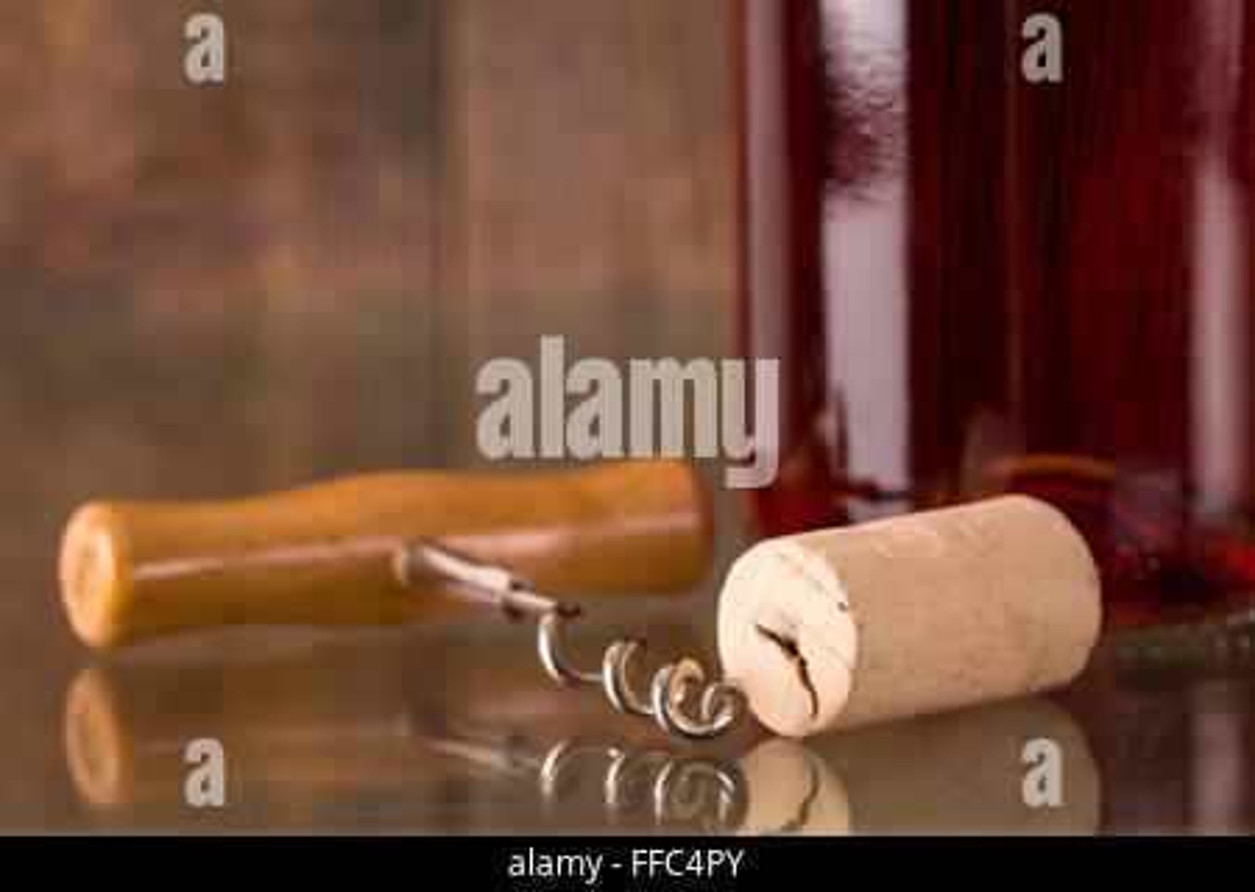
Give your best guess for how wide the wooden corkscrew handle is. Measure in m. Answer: 0.019 m
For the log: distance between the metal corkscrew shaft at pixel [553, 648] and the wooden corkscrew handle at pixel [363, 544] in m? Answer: 0.046 m
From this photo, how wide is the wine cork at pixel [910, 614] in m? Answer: 0.022 m
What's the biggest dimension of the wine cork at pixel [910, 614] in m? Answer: 0.043 m
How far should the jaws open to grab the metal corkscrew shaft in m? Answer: 0.009 m
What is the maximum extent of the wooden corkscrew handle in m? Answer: 0.085 m
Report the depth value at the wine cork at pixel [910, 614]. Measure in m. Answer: 0.376 m
